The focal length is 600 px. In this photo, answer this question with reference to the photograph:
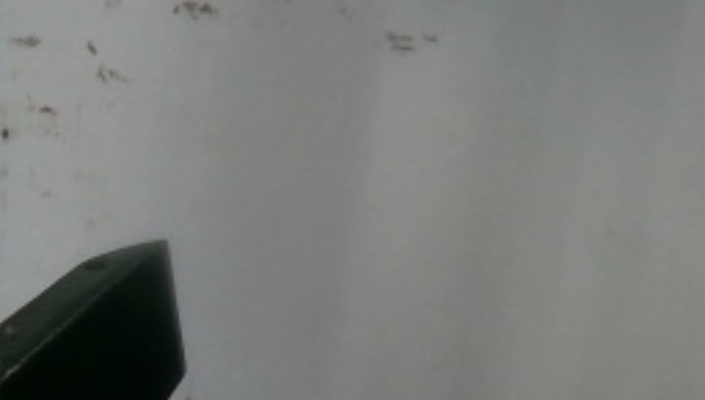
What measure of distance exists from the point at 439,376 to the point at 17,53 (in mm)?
178

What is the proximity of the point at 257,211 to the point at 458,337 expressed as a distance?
78mm

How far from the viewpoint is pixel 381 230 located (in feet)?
0.639

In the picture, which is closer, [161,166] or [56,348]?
[56,348]

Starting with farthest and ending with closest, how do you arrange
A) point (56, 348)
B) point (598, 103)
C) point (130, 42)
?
point (130, 42)
point (598, 103)
point (56, 348)

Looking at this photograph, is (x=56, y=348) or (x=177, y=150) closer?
(x=56, y=348)

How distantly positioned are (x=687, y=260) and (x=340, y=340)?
0.115m

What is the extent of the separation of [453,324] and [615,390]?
57mm

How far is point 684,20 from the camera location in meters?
0.185

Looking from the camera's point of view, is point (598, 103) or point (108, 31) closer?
point (598, 103)

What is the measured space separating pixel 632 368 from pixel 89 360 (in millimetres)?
167

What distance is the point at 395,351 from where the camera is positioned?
0.193 metres

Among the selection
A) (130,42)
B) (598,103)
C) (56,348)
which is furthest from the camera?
(130,42)

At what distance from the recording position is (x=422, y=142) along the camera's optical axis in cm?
19.4

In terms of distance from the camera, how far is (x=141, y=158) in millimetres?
206

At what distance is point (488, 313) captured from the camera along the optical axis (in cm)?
19.0

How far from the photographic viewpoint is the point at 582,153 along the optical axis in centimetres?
18.7

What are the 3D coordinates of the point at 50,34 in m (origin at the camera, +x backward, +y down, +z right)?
(-0.211, -0.055, -0.100)

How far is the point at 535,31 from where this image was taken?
7.50 inches

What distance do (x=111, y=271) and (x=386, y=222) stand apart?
119mm

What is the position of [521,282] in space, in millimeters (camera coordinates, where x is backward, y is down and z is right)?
(-189, 27, 55)

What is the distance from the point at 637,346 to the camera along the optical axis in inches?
7.22

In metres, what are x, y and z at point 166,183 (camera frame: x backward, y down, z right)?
(-0.205, -0.005, -0.061)
